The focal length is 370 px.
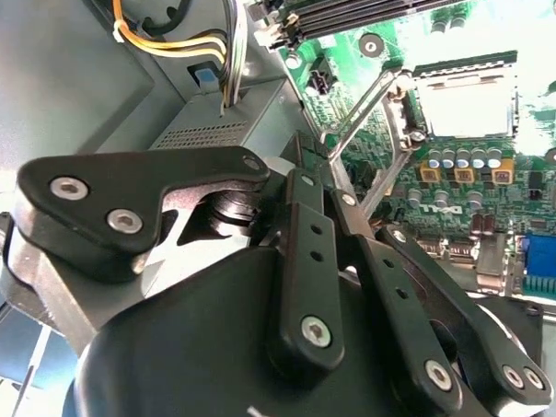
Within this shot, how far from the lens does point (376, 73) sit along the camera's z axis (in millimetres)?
182

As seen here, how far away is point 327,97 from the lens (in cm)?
20.8

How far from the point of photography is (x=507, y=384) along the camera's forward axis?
3.26 inches

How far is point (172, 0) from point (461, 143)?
18.2 cm

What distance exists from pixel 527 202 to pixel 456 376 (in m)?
0.17

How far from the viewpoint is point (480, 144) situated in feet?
0.62

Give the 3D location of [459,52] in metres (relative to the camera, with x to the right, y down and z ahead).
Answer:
(0.079, -0.068, 0.156)

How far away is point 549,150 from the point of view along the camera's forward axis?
0.17 metres

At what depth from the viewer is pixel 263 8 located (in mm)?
155

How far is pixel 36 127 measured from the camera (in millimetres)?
201

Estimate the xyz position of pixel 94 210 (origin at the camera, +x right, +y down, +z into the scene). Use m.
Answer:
(-0.038, 0.000, 0.075)

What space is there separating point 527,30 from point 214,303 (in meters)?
0.16

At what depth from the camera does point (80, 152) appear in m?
0.22

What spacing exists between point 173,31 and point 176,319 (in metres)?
0.22

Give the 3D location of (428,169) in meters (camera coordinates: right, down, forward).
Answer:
(0.087, -0.022, 0.208)

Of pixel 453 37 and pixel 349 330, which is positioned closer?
pixel 349 330

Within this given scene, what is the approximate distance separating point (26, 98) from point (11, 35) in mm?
32

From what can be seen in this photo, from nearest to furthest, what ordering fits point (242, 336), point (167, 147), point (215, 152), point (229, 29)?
point (242, 336), point (215, 152), point (229, 29), point (167, 147)

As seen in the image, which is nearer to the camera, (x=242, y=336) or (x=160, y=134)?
(x=242, y=336)

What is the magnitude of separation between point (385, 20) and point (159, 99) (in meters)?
0.17

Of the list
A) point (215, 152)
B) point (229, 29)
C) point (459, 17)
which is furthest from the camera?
point (229, 29)

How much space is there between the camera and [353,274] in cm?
10.6

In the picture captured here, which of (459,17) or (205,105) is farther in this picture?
(205,105)
